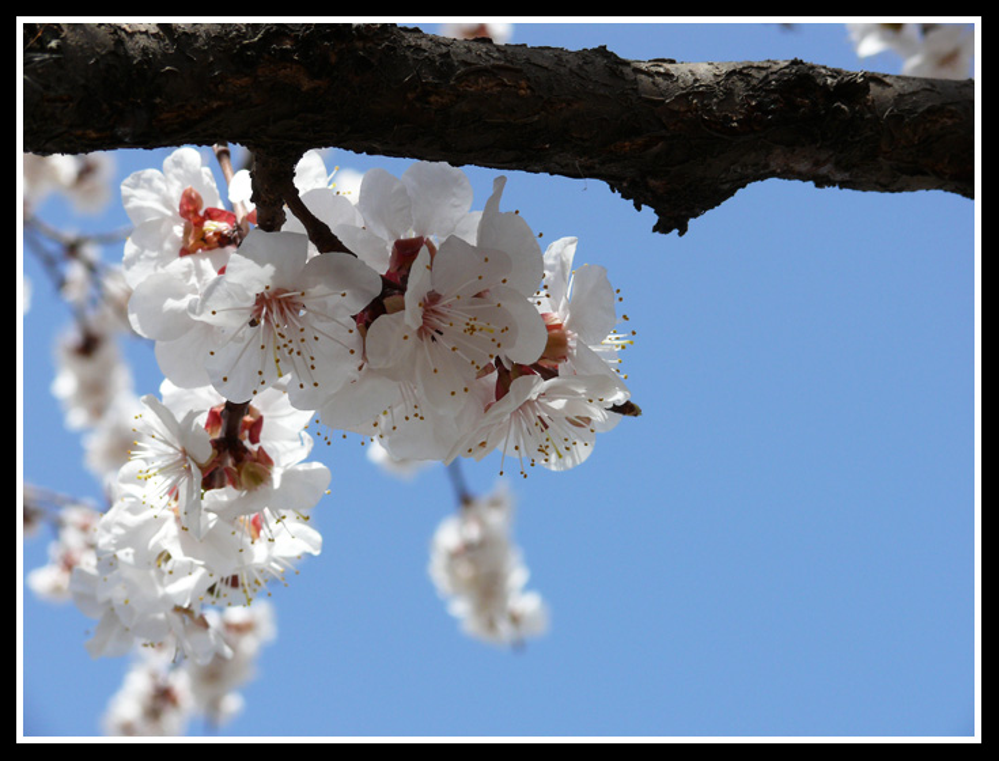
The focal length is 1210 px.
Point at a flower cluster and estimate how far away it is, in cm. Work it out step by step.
Pixel: (345, 364)
Opposite edges: (64, 585), (570, 238)
Apparent size = sqrt((570 - 64)^2 + (585 - 238)^2) = 614 px
True size ≈ 9.0 cm
Distance from the camera = focal length * true size / apparent size = 1210 * 9.0 / 614 = 17.7 cm
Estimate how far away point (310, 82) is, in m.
0.157
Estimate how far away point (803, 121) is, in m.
0.183
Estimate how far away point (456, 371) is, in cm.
16.7
